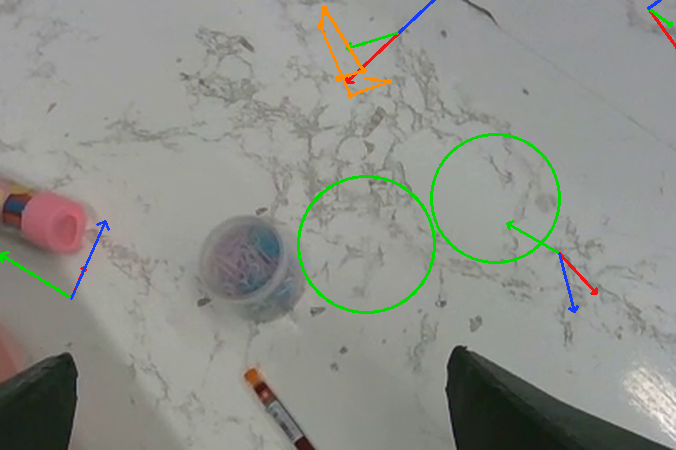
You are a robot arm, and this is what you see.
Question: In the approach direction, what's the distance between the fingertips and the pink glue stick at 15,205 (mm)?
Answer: 290mm

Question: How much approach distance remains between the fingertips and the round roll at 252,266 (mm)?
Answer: 198mm

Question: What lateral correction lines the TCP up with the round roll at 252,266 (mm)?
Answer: left 6mm

